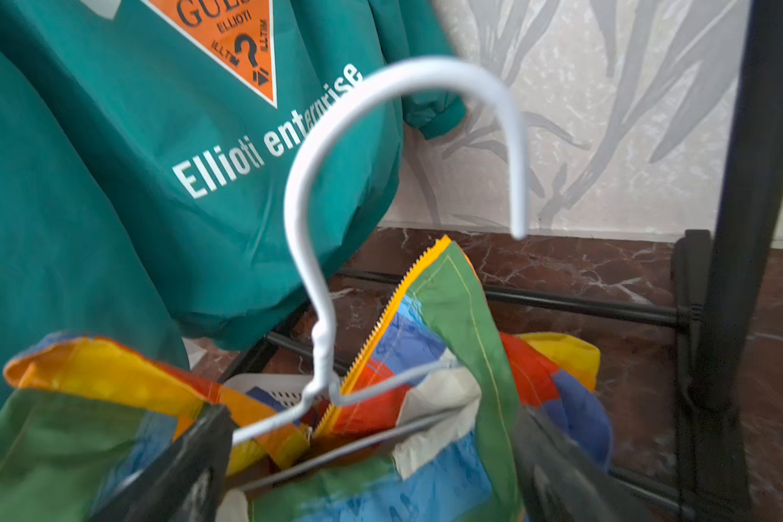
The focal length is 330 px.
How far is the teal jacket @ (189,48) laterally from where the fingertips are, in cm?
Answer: 13.3 cm left.
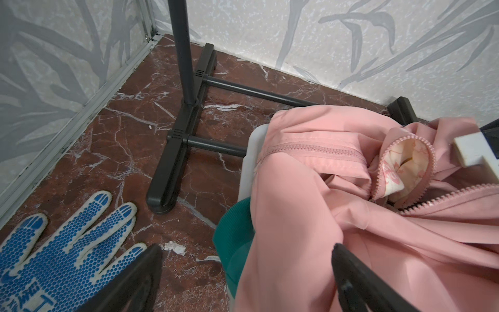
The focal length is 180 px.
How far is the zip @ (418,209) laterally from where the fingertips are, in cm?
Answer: 17.0 cm right.
